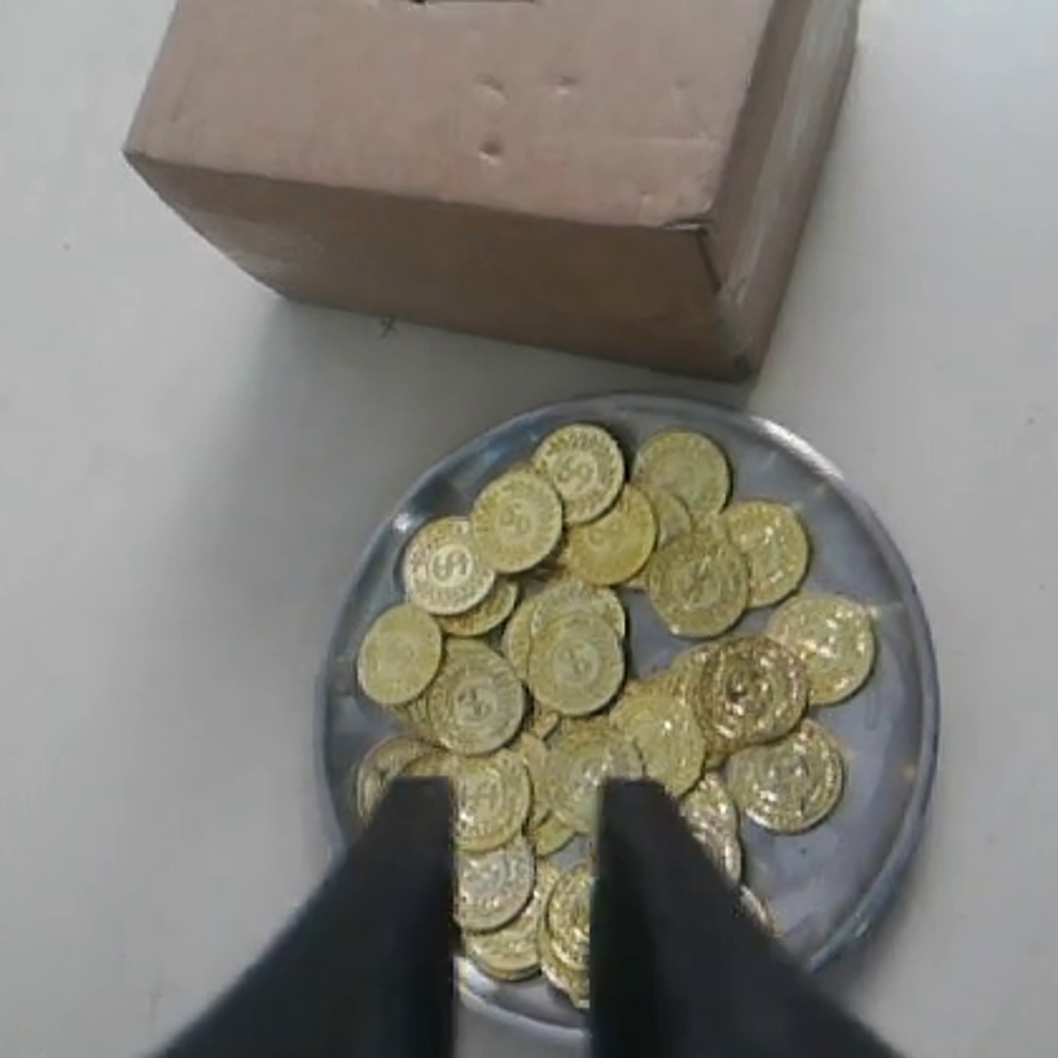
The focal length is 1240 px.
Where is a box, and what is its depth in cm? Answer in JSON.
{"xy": [555, 167], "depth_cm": 33.6}
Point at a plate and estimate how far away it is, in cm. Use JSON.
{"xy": [827, 882], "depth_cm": 36.4}
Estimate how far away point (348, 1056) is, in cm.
7.1
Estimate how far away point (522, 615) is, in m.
0.415
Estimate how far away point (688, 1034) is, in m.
0.075
